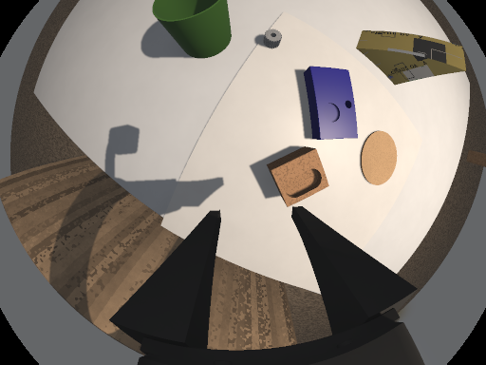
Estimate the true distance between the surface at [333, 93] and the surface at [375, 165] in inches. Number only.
5.8

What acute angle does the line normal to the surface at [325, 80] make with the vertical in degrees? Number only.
0

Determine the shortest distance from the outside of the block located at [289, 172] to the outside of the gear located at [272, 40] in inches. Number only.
6.1

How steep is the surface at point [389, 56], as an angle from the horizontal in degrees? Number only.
90

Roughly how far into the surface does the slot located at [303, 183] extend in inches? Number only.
0.5

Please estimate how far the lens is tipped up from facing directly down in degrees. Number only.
15

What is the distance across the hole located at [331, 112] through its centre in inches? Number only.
1.0

